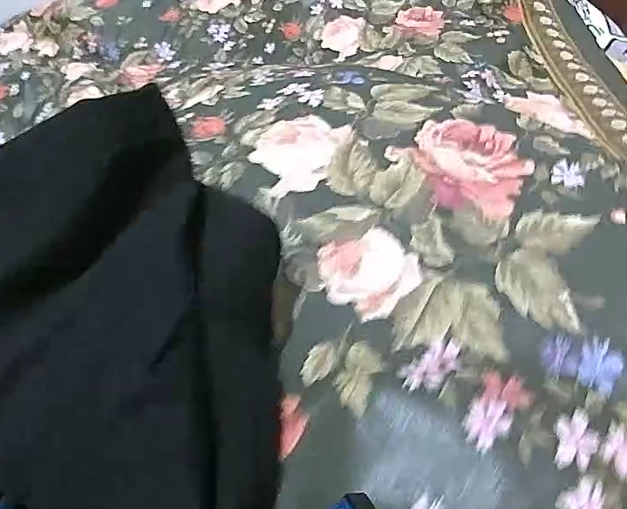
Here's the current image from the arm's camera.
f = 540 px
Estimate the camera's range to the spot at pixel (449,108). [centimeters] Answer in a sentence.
From where the picture was taken, the spot at pixel (449,108) is about 23.3 centimeters away.
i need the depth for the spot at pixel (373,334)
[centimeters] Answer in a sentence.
Relative to the camera, the spot at pixel (373,334) sits at a depth of 15.7 centimeters.
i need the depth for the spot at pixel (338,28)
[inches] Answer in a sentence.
The z-distance from the camera to the spot at pixel (338,28) is 17.6 inches.
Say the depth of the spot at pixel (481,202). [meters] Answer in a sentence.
Relative to the camera, the spot at pixel (481,202) sits at a depth of 0.190 meters.
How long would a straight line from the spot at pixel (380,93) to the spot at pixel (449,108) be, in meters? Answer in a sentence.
The distance from the spot at pixel (380,93) to the spot at pixel (449,108) is 0.033 meters.
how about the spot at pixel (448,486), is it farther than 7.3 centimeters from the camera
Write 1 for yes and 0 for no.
1
